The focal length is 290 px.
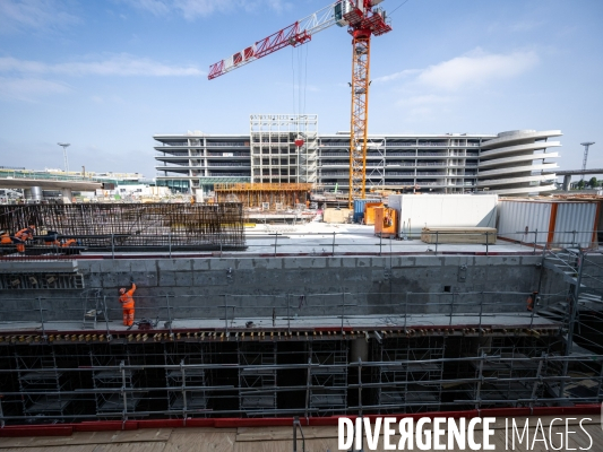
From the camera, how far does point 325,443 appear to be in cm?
484

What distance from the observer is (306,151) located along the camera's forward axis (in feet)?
216

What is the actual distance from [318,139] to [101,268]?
66.2 m

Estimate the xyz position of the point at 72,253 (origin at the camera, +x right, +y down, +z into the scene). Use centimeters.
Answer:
(-1009, 122, 1269)

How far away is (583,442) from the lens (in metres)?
5.10

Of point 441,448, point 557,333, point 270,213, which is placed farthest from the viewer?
point 270,213

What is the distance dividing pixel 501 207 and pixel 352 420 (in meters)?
15.2

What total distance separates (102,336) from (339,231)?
43.1 ft

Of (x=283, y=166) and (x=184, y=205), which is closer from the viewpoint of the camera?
(x=184, y=205)

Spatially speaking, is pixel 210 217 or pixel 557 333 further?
pixel 210 217

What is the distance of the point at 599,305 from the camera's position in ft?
37.5

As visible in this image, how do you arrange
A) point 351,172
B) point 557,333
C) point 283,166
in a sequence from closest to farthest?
point 557,333 < point 351,172 < point 283,166

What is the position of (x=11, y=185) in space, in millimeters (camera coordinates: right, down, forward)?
(-36600, -5072, 36096)

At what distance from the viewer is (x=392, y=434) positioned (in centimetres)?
509

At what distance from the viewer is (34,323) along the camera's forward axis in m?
10.8

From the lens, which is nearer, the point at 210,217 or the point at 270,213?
the point at 210,217

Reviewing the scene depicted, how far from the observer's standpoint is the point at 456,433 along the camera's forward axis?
509 centimetres

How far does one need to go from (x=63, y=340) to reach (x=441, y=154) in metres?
79.3

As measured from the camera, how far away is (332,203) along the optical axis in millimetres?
46665

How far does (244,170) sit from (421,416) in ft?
229

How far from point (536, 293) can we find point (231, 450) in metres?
11.6

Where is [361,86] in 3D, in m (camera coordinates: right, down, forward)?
(9.58, -22.49, 47.72)

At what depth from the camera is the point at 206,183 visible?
69655 mm
